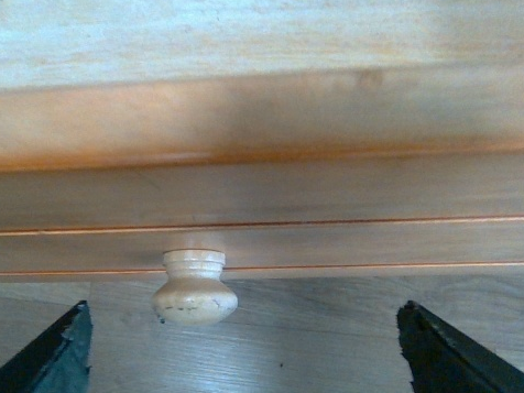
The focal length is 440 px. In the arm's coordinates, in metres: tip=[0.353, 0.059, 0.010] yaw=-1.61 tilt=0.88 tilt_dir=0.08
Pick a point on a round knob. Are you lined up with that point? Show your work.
Round knob: at (193, 288)
Spot straight below the gripper: (240, 321)
Error right in the image ~ -0.012 m
Error up in the image ~ 0.008 m
Image right, in the arm's axes = (cos(yaw), sin(yaw)) = (cos(-1.61), sin(-1.61)) = (-0.039, -0.999)
Image up, in the arm's axes = (-sin(yaw), cos(yaw)) = (0.999, -0.039)
Move = error right * image right + error up * image up = -0.012 * (-0.039, -0.999) + 0.008 * (0.999, -0.039) = (0.008, 0.012) m
Target = tip + move = (0.353, 0.059) + (0.008, 0.012) = (0.361, 0.071) m
Distance to move = sqrt(0.008**2 + 0.012**2) = 0.014 m
Lined up (within 0.02 m)? 0.014 < 0.02, so yes
